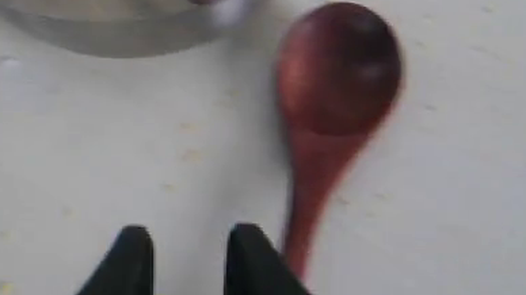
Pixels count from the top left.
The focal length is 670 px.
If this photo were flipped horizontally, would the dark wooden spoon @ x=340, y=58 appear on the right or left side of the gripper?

left

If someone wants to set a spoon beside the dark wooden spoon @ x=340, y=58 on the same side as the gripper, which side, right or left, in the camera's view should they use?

left

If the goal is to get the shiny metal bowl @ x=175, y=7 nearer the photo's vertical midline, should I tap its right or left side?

left

